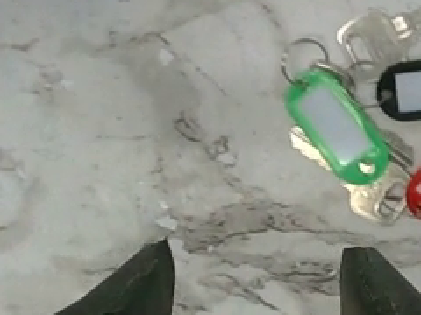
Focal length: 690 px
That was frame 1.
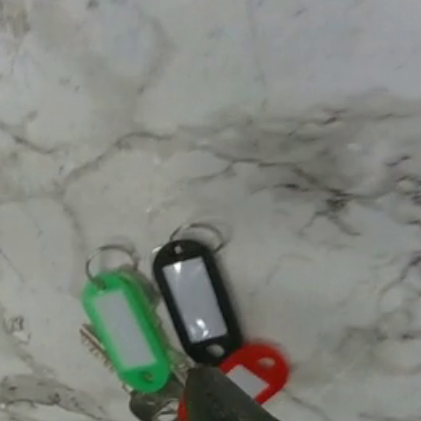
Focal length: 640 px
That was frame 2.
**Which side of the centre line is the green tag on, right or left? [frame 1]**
right

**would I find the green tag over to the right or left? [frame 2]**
left

